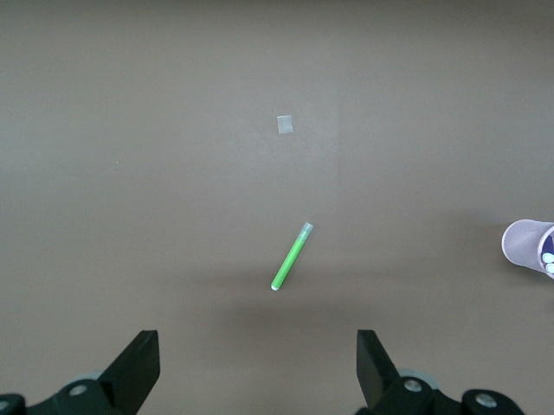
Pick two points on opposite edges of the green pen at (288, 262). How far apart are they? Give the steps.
Actual size ~ 13.1 cm
Opposite edges: (273, 290), (310, 224)
Size in the image = sqrt((310 - 273)**2 + (290 - 224)**2) = 76 px
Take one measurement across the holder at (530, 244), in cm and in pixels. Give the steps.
Actual size ~ 7.5 cm
Opposite edges: (527, 220), (527, 267)
Size in the image = 267 - 220 = 47 px
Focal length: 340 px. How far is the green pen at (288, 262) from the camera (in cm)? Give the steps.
Distance from the camera = focal length * actual size / size in the image = 340 * 13.1 / 76 = 58.6 cm
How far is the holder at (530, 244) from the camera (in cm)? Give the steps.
Distance from the camera = focal length * actual size / size in the image = 340 * 7.5 / 47 = 54.3 cm
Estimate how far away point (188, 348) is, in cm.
60.4
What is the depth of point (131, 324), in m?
0.605
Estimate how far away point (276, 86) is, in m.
0.570
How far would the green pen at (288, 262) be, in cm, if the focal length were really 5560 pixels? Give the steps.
Distance from the camera = focal length * actual size / size in the image = 5560 * 13.1 / 76 = 958.4 cm
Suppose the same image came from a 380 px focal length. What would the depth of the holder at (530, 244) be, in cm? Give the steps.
Distance from the camera = focal length * actual size / size in the image = 380 * 7.5 / 47 = 60.6 cm
